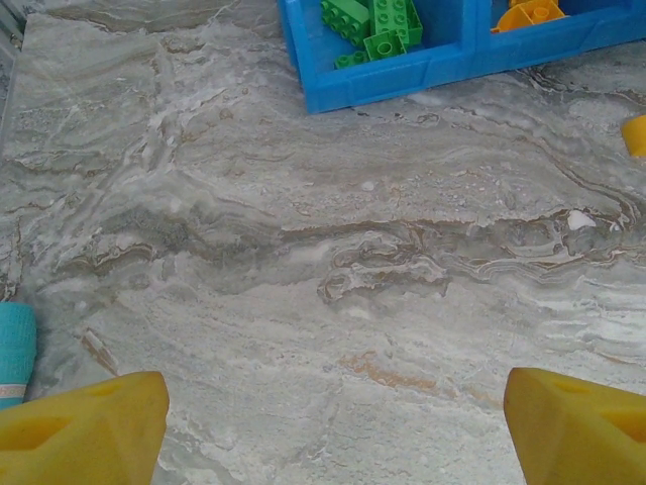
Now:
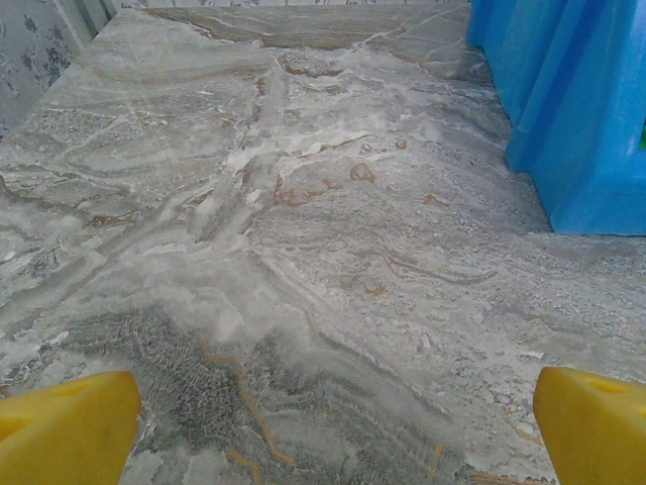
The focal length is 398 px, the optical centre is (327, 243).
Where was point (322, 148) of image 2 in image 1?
[201, 103]
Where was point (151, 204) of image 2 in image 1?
[116, 157]
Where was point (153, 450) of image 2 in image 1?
[159, 258]
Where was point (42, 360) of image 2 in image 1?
[95, 240]
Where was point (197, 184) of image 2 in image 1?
[137, 140]
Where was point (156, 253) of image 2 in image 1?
[129, 182]
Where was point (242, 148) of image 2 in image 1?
[156, 113]
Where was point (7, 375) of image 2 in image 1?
[82, 250]
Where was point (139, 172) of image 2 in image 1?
[101, 141]
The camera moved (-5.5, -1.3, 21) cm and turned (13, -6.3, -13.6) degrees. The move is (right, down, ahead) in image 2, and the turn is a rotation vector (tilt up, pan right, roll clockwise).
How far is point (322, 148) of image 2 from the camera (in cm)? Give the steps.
Same point in image 1: (201, 103)
Lens distortion: small
Without the rotation = (201, 103) rotated by (-13, 6.3, 13.6) degrees = (276, 182)
Parallax in x = 276 - 322 = -46 px
Pixels from centre = 276 - 327 = -51 px
Depth = (focal length * move right - pixels from centre * move ahead) / parallax = (398 * (-5.5) - (-51) * 21) / (-46) = (-2189 - (-1071)) / (-46) = -1118 / (-46) = 24.3 cm
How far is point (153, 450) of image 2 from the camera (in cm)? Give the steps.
Same point in image 1: (159, 258)
Lens distortion: small
Without the rotation = (159, 258) rotated by (-13, 6.3, 13.6) degrees = (196, 313)
Parallax in y = 313 - 450 = -137 px
Pixels from centre = 313 - 243 = 70 px
Depth = (focal length * move down - pixels from centre * move ahead) / parallax = (398 * (-1.3) - 70 * 21) / (-137) = (-517.4 - 1470) / (-137) = -1987.4 / (-137) = 14.5 cm
